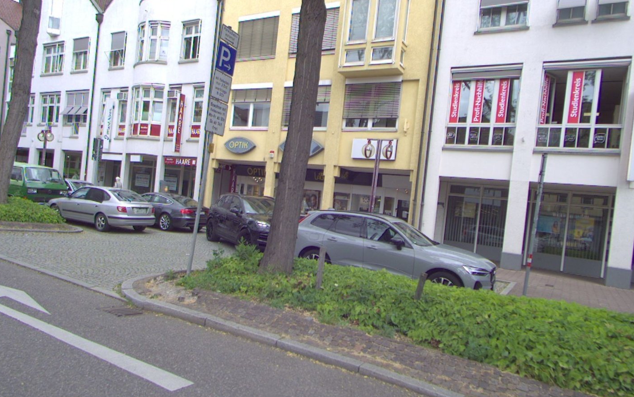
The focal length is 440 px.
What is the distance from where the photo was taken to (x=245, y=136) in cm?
2222

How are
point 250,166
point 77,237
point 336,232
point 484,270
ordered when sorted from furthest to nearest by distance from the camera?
point 250,166 → point 77,237 → point 336,232 → point 484,270

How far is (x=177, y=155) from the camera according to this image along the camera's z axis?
2444 cm

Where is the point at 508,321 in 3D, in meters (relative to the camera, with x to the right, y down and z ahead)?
(2.15, 1.33, 4.99)

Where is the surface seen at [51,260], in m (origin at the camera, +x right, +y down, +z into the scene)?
(-4.96, 1.12, 8.13)

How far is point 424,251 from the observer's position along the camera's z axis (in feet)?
29.7

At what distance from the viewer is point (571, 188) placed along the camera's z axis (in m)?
16.4

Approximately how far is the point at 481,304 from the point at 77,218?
14.1m

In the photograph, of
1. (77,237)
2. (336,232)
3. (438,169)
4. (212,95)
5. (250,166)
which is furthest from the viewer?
(250,166)

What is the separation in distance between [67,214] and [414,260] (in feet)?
40.9

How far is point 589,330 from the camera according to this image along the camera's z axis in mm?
4699

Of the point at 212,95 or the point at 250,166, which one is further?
the point at 250,166

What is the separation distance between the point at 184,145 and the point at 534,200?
17.4 meters

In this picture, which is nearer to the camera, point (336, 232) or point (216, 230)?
point (336, 232)

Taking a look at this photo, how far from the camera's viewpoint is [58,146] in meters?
30.1

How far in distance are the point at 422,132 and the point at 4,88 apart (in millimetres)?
35632

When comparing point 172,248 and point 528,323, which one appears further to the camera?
point 172,248

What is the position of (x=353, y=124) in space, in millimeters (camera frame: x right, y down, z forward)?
(1662, -3219, 20471)

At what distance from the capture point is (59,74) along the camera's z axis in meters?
30.7

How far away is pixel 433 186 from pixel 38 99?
29.1 meters

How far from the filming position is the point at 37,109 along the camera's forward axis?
31.7 metres

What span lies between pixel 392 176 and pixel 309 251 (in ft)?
37.0

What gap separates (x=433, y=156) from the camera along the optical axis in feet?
57.0
